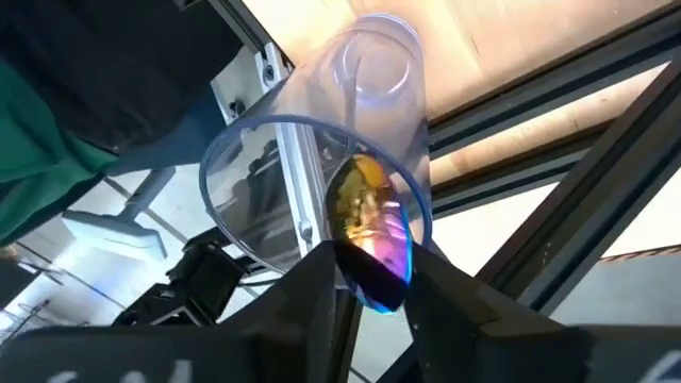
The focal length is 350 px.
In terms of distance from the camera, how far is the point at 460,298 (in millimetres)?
67

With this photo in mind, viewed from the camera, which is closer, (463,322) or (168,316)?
(463,322)

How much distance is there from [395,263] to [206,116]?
0.743 metres

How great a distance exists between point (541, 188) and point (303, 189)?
6.46 inches

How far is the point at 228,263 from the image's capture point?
1.322 feet

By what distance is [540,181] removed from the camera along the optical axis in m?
0.224

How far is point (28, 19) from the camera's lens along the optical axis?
19.07 inches

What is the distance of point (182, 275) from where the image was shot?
1.229 feet

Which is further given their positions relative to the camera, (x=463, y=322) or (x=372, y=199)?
(x=372, y=199)

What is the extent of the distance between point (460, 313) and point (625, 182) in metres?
0.091

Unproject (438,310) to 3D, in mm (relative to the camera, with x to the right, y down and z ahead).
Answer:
(21, 25, 72)

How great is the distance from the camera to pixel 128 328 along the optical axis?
0.035 metres

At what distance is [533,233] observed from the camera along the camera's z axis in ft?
0.389

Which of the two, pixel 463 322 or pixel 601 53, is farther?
pixel 601 53

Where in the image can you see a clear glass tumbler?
(320, 160)

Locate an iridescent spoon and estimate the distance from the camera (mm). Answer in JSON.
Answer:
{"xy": [371, 233], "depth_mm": 96}

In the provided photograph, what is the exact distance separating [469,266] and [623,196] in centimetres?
22.2

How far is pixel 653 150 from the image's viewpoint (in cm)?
11.5

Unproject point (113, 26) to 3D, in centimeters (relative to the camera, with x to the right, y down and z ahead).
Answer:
(-33.2, -24.7, 50.7)
